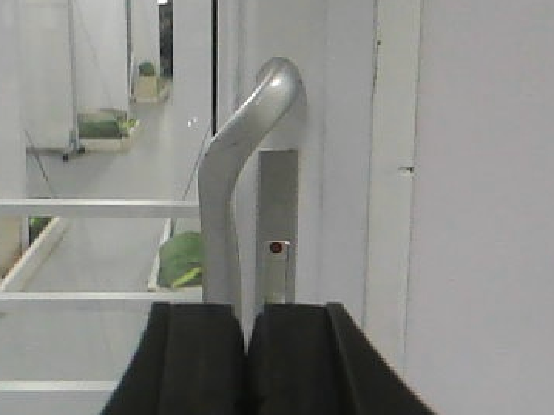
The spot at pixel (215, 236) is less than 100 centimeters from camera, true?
Yes
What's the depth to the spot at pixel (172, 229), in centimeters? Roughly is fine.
It's 53 centimeters away.
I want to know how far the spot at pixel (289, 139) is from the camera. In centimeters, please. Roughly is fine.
Approximately 51 centimeters.
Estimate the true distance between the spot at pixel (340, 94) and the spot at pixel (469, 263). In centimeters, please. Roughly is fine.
About 16 centimeters apart.
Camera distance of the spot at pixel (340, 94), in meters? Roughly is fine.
Estimated at 0.51 meters.
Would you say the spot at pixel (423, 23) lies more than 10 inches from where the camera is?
Yes
